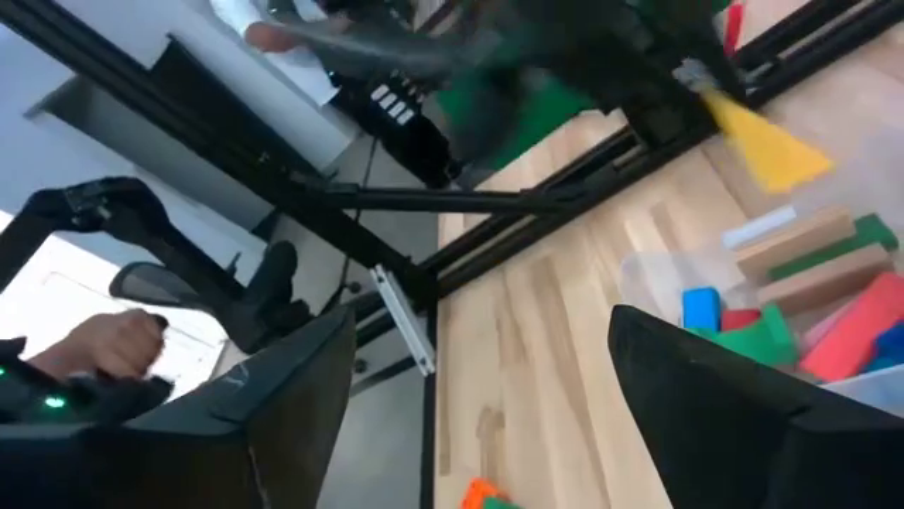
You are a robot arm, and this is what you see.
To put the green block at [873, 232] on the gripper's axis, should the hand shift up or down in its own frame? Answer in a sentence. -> To aim directly at the green block at [873, 232], the end effector must shift, in its own frame, down.
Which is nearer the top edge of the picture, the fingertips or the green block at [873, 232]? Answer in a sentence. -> The green block at [873, 232] is nearer the top of the picture than the fingertips.
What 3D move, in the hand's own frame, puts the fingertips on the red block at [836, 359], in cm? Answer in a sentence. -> Shift 21.9 cm to the right, 9.9 cm down and 13.4 cm forward.
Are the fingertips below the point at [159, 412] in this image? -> No.
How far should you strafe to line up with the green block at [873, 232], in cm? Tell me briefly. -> 26.9 cm to the right, approximately.
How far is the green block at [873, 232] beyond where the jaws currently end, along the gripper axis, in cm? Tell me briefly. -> Roughly 19.0 cm.
